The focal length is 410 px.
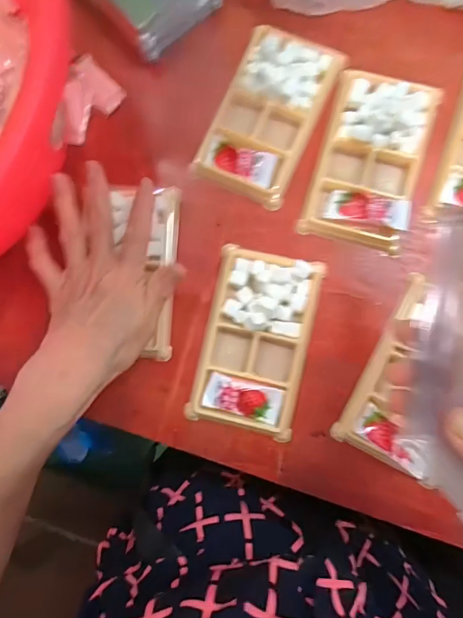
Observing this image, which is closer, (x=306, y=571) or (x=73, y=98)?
(x=306, y=571)

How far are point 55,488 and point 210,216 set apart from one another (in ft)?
2.92

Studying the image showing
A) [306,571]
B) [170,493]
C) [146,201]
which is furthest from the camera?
[170,493]

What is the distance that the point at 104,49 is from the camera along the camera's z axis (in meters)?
0.35

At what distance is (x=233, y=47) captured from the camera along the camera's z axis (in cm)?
35.8

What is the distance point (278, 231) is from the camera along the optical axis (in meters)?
0.33

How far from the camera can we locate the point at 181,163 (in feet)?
1.15

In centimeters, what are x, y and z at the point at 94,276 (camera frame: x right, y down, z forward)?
(-9.7, -2.3, 29.3)

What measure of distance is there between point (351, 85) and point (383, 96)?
2.8 cm

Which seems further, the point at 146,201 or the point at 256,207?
the point at 256,207

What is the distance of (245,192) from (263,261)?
60 mm

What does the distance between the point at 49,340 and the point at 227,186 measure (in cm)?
17.9

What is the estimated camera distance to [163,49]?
35.1 centimetres

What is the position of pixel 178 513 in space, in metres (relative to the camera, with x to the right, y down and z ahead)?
(-0.046, 0.179, 0.355)

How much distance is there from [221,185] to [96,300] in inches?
5.34

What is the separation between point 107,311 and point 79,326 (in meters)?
0.02

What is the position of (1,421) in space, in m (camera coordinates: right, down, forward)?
(-0.149, 0.073, 0.263)

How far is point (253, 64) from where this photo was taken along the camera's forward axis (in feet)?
1.10

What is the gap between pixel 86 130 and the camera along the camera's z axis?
1.135 feet

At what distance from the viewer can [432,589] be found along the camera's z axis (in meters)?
0.36

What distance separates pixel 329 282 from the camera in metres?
0.32

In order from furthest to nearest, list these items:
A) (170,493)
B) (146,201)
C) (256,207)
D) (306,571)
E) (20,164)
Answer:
(170,493)
(256,207)
(146,201)
(306,571)
(20,164)

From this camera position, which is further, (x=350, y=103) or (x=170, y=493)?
(x=170, y=493)
